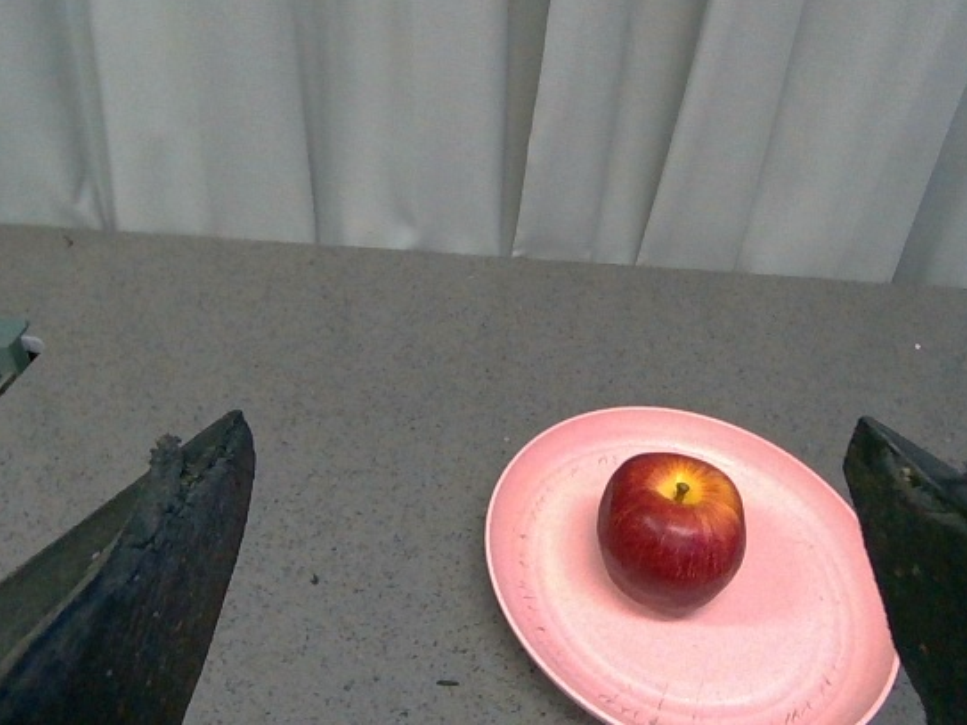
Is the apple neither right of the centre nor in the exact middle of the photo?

no

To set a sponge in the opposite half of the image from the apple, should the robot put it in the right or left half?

left

